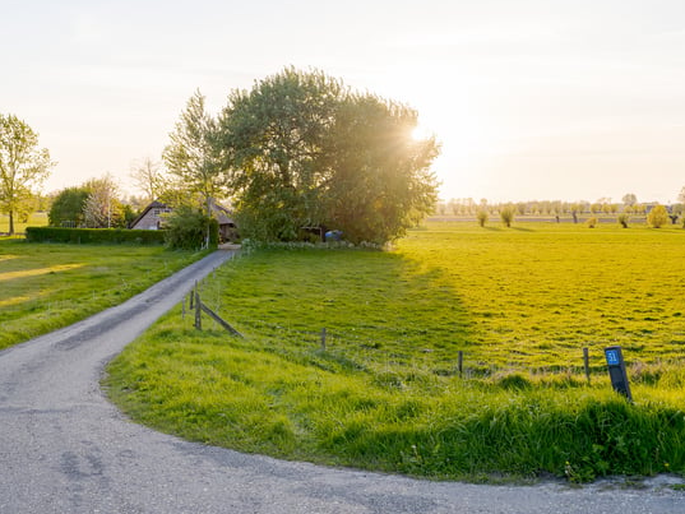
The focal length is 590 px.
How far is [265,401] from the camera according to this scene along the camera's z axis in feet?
37.9

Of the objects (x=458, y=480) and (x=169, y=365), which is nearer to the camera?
(x=458, y=480)

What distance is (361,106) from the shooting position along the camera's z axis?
56533 mm

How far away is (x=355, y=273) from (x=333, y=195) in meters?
16.0

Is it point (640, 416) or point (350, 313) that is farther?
point (350, 313)

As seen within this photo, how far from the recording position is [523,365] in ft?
60.1

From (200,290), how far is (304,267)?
14493 millimetres

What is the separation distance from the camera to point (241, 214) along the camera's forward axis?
59744mm

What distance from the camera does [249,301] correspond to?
29.4m

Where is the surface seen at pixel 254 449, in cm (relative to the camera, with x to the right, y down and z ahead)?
(-138, 301, 933)

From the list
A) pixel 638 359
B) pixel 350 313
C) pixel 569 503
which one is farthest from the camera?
pixel 350 313

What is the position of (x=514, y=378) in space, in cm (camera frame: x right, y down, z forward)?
(431, 303, 1498)

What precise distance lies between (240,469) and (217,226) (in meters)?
55.8

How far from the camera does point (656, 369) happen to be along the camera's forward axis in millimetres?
15527

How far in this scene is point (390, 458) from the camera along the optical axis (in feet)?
28.4

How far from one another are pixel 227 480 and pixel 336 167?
5120 centimetres

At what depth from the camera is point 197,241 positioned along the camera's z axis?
61520 millimetres

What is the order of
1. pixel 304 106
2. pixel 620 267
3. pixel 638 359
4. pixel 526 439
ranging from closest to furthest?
pixel 526 439
pixel 638 359
pixel 620 267
pixel 304 106

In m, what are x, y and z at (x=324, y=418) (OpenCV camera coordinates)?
(-0.30, 2.73, 10.08)

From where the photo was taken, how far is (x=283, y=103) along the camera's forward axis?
56218 millimetres

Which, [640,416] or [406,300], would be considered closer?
[640,416]

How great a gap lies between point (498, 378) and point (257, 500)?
30.2 feet

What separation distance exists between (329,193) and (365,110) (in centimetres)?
865
